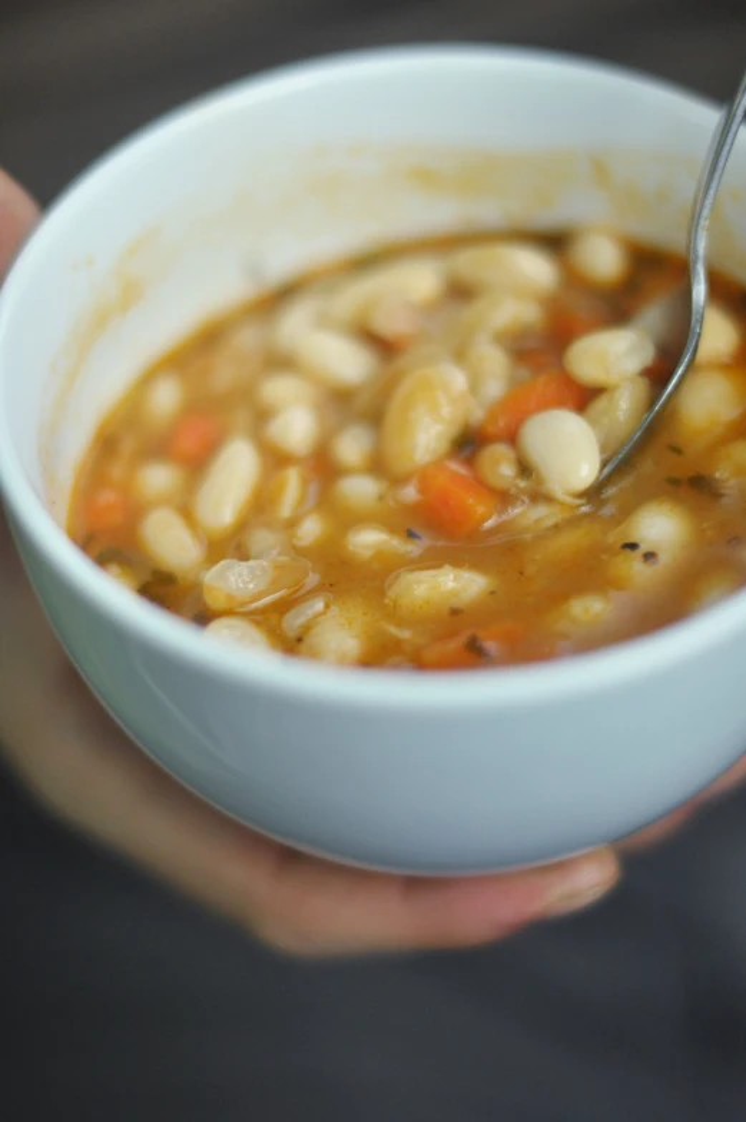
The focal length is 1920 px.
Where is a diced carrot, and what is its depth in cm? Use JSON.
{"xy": [473, 647], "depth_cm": 24.7}
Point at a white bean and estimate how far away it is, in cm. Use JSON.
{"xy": [385, 286], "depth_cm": 30.8}
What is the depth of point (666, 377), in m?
0.287
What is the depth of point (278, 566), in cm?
26.6
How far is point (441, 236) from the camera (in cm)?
32.7
